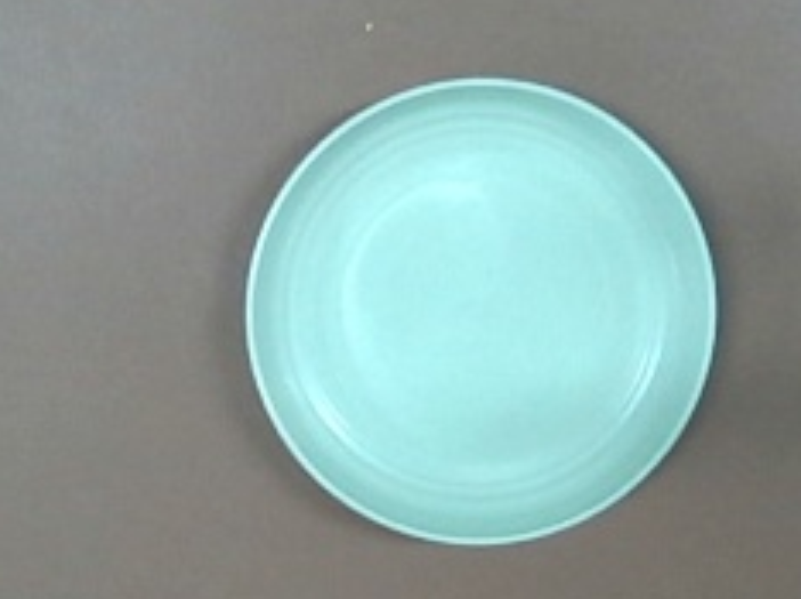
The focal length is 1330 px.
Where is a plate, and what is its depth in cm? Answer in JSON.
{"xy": [484, 275], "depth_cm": 53.0}
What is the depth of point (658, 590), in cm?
54.8
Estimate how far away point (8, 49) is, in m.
0.521
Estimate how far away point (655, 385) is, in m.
0.526
